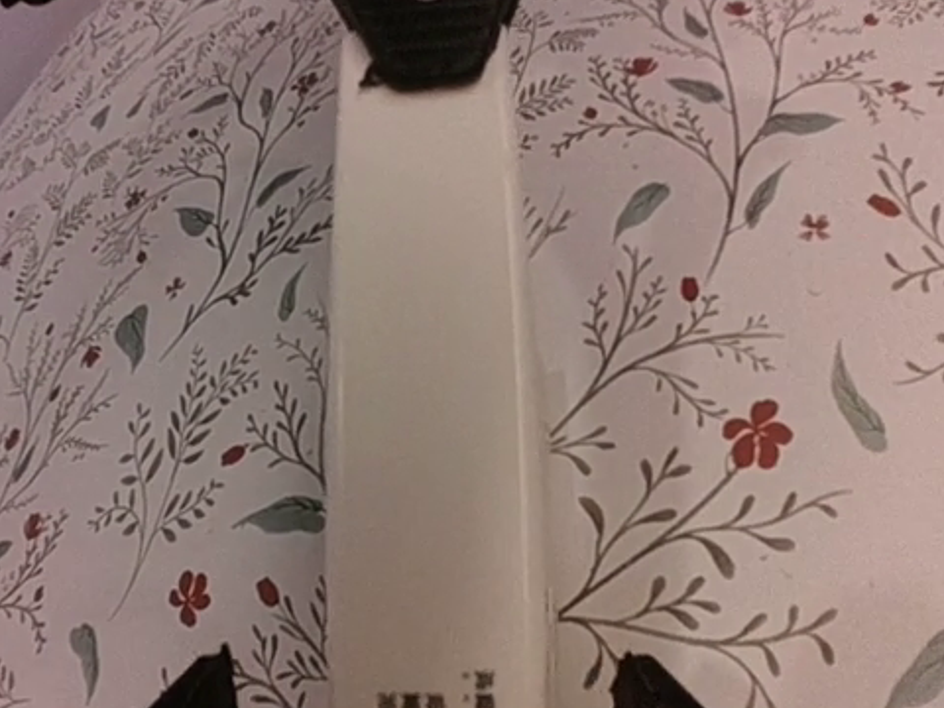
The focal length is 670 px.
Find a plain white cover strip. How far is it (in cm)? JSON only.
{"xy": [439, 614], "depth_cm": 8.0}
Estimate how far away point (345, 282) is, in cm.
9.5
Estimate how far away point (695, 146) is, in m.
0.205
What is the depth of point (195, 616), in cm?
18.4
